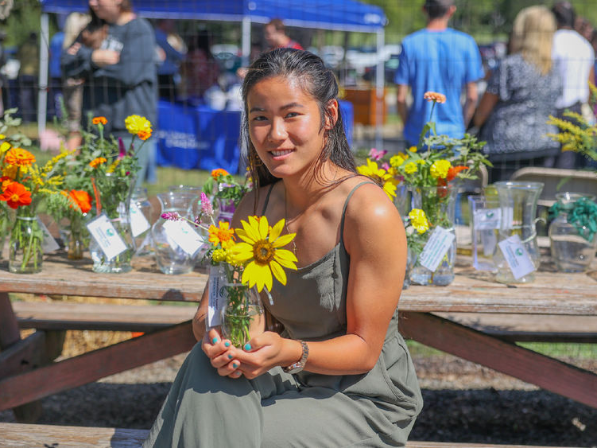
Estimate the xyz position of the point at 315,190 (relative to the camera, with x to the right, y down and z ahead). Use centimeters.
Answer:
(4, -8, 183)

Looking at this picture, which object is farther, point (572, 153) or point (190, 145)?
point (190, 145)

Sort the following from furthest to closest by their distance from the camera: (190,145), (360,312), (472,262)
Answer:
(190,145) → (472,262) → (360,312)

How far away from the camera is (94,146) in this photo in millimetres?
2494

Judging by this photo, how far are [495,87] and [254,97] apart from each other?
292 centimetres

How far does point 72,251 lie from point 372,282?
4.07 ft

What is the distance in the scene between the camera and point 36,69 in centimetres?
966

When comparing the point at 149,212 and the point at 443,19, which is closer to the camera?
the point at 149,212

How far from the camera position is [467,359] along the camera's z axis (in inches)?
89.6

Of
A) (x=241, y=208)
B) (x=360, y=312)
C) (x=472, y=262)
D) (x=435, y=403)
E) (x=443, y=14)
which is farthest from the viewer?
(x=443, y=14)

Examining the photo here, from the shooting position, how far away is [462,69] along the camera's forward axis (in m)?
4.39

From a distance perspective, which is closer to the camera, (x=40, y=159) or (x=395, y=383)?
(x=395, y=383)

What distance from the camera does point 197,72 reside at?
8.24 meters

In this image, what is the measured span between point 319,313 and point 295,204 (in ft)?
0.98

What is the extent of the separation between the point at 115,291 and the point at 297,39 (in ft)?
26.5

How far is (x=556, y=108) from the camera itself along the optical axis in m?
4.36

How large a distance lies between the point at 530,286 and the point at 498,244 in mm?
156

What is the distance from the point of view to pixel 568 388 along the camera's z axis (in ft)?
7.54

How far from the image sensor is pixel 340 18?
30.5ft

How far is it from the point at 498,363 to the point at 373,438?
2.45 ft

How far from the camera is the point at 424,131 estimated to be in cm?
231

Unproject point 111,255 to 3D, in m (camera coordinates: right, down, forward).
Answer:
(-0.58, 0.10, 2.27)

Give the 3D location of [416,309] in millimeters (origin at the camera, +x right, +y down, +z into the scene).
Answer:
(334, 240, 2056)
